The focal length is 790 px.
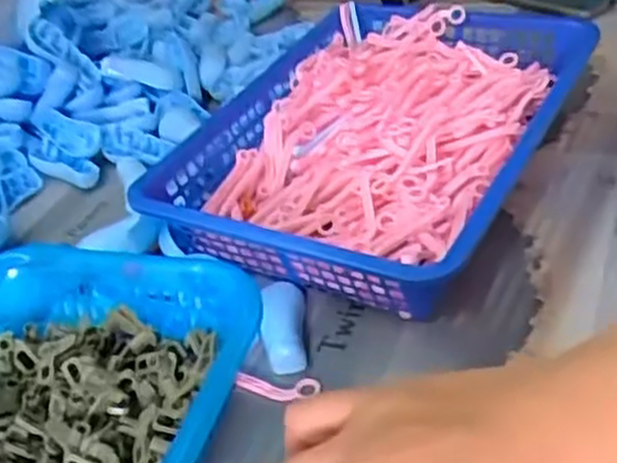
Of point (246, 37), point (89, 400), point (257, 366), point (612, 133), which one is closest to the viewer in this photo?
point (89, 400)

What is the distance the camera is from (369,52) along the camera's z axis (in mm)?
596

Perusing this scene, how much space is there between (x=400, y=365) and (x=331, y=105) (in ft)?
0.748

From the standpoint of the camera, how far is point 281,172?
0.543 metres

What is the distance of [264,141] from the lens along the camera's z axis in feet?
1.838

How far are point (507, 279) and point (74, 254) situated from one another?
24.7 cm

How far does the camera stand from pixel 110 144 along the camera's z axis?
622 millimetres

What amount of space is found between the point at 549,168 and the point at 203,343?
278mm

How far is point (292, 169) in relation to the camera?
551 mm

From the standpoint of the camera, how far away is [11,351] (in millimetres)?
427

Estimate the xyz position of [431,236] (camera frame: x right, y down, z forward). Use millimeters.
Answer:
(70, 3, 455)

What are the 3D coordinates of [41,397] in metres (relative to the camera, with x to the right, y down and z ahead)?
(-0.137, 0.085, 0.411)

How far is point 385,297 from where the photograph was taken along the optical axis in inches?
16.98

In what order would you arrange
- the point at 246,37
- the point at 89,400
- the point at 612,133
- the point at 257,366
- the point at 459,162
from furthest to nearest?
the point at 246,37
the point at 612,133
the point at 459,162
the point at 257,366
the point at 89,400

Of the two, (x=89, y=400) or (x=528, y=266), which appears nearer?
(x=89, y=400)

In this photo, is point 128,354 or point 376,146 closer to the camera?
point 128,354

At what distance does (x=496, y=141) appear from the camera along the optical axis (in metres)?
0.504

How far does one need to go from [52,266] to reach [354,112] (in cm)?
22.9

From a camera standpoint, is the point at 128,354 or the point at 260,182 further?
the point at 260,182

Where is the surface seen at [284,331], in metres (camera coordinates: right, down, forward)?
(-0.013, 0.055, 0.436)

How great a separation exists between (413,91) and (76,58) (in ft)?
0.936

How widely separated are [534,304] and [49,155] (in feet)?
1.259

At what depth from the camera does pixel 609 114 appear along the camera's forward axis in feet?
1.894
